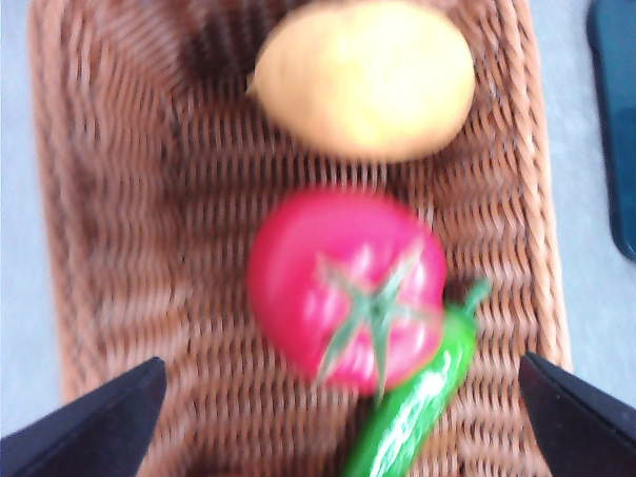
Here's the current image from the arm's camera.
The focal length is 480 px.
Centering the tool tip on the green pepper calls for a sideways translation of 0.021 m right.
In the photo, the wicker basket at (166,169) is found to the left of the gripper.
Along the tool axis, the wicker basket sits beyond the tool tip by 0.122 m.
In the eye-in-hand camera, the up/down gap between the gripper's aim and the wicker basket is 0.029 m up.
